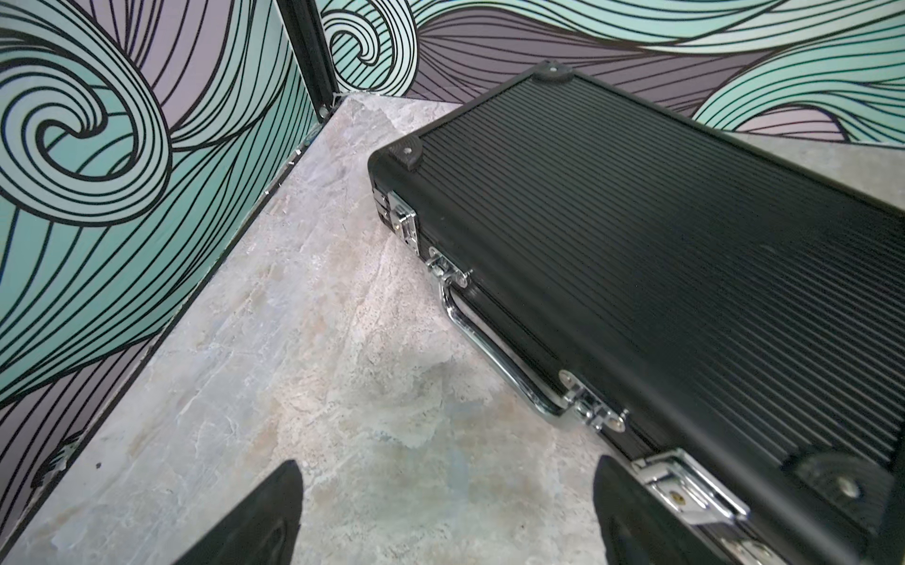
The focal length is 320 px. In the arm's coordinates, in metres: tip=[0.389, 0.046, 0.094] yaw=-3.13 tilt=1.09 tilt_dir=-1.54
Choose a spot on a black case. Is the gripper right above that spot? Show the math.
Black case: at (636, 244)
Where the gripper would land: (454, 495)
Gap right in the image ≈ 0.104 m
Gap up in the image ≈ 0.107 m
Image right, in the arm's axes = (cos(yaw), sin(yaw)) = (cos(-3.13), sin(-3.13)) = (-1.000, -0.012)
Image up, in the arm's axes = (-sin(yaw), cos(yaw)) = (0.012, -1.000)
Move = gap right × image right + gap up × image up = 0.104 × (-1.000, -0.012) + 0.107 × (0.012, -1.000) = (-0.103, -0.108) m
Target = tip + move = (0.389, 0.046) + (-0.103, -0.108) = (0.286, -0.062) m
Length of the move = √((-0.103)² + (-0.108)²) = 0.149 m
Lined up (within 0.02 m)? 0.149 ≥ 0.02, so no
